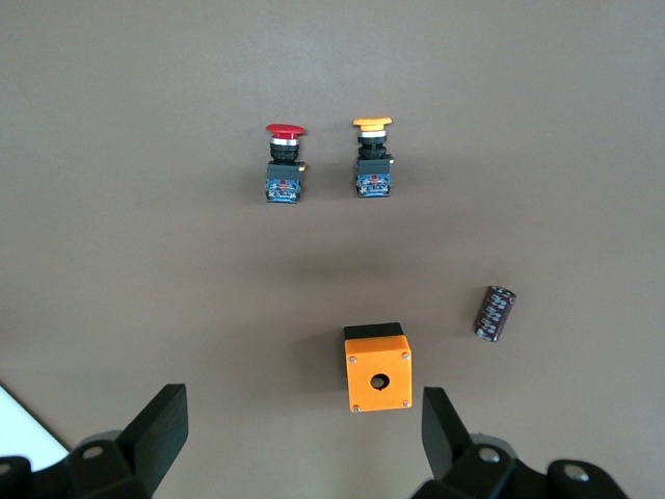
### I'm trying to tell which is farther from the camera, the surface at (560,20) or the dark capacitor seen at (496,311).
dark capacitor seen at (496,311)

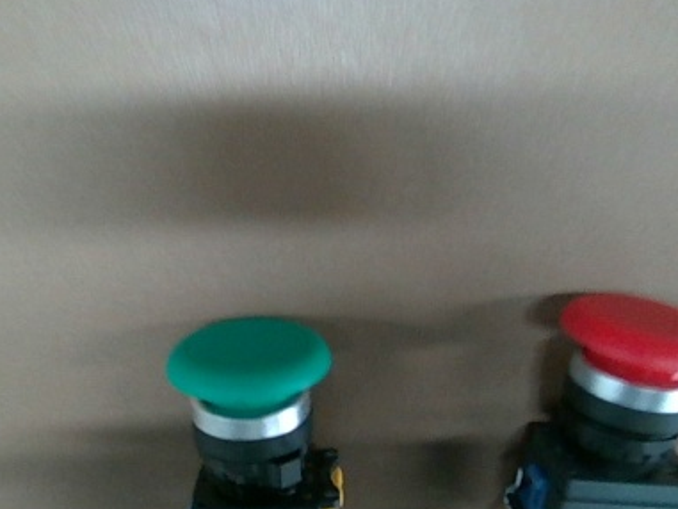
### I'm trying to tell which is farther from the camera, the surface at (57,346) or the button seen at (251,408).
surface at (57,346)

